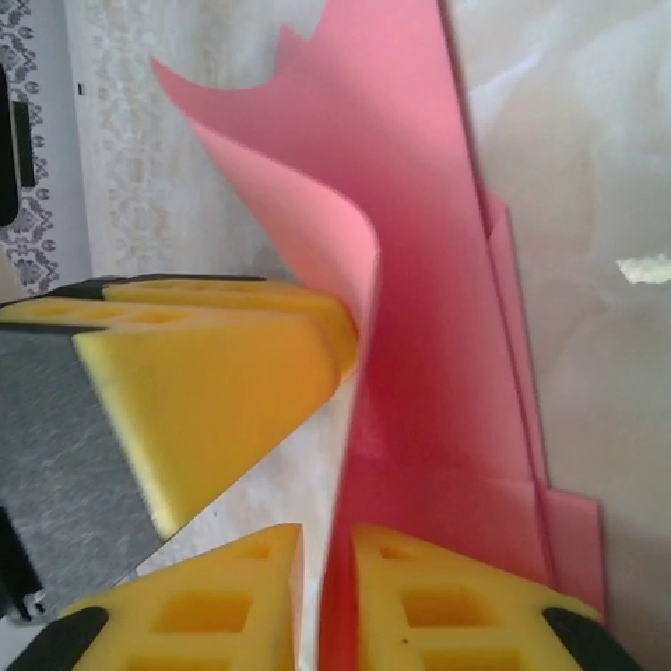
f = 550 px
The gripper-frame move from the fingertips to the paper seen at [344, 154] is 0.4 centimetres right, 5.8 centimetres up and 5.1 centimetres forward.
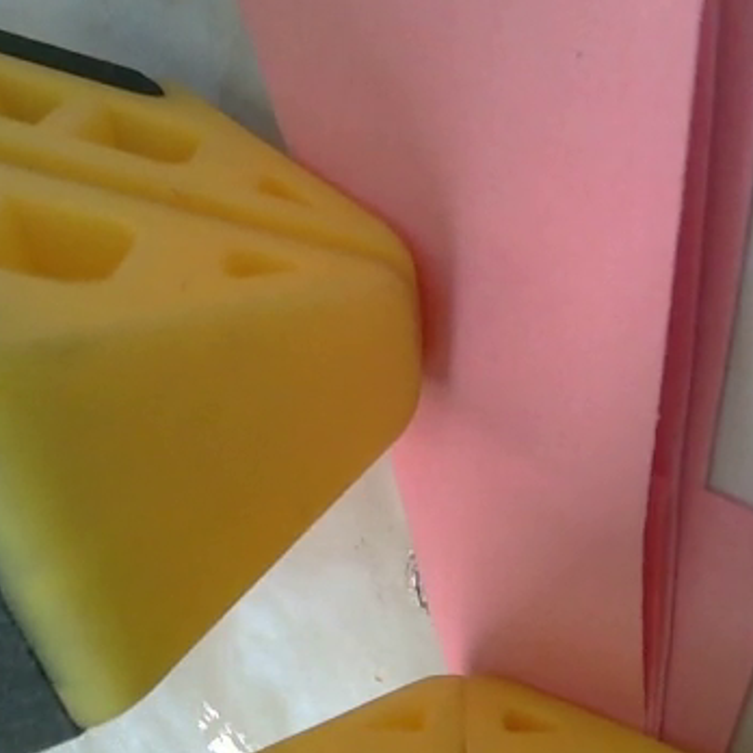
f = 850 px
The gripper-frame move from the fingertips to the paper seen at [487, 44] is 0.1 centimetres right, 6.8 centimetres up and 0.7 centimetres forward.
